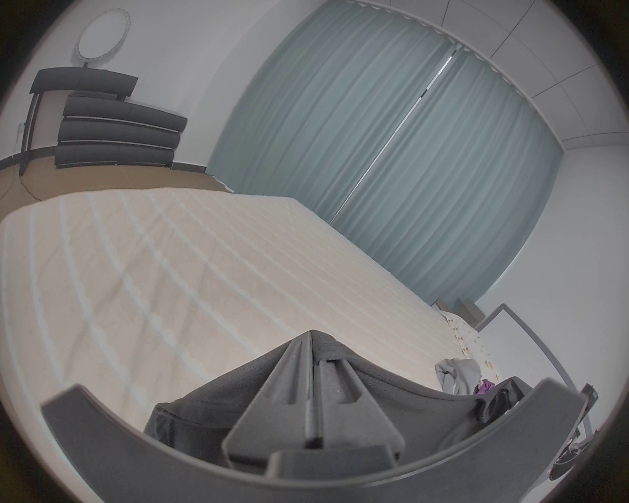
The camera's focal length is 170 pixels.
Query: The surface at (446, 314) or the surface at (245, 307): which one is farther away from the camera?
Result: the surface at (446, 314)
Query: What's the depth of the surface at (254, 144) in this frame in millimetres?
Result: 1512 millimeters
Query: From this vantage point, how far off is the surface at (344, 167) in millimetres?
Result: 1338 millimeters
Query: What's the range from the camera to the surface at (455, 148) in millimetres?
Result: 1012 millimeters
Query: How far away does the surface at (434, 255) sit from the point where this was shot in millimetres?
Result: 1301 millimeters
